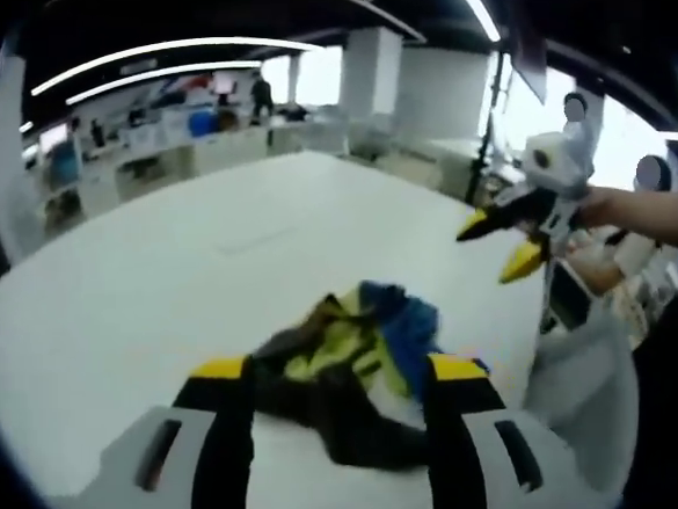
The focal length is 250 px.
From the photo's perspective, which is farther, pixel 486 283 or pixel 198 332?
pixel 486 283

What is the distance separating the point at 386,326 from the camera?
0.282 metres

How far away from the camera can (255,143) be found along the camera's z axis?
220.6cm

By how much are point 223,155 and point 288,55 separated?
4.333m

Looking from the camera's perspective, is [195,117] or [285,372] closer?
[285,372]

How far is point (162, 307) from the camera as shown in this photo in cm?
33.2

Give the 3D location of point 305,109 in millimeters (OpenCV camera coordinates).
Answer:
(-427, -1862, 2757)

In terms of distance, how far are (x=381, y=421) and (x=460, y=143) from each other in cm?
330.5

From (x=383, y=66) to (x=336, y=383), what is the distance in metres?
4.559

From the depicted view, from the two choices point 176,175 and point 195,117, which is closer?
point 195,117

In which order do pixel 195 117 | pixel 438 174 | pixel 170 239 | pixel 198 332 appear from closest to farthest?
1. pixel 198 332
2. pixel 170 239
3. pixel 195 117
4. pixel 438 174

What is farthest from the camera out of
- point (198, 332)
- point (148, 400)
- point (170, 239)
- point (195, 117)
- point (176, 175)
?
point (176, 175)

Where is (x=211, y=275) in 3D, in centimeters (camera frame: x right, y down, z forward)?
(-23.5, 3.9, 41.1)

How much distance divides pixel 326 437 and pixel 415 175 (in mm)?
3570

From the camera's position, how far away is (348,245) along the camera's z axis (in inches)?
20.66

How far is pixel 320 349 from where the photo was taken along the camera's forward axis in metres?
0.289

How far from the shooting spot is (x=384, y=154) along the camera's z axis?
3306 millimetres

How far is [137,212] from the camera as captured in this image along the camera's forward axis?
59.3 cm

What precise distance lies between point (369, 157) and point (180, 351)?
11.528 feet

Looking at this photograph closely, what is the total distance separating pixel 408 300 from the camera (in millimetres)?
332

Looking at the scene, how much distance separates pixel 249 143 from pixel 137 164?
271.3 cm

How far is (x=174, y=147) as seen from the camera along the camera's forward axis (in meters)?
1.668

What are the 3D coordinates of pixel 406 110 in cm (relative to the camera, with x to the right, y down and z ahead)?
(136.6, -290.1, 424.1)
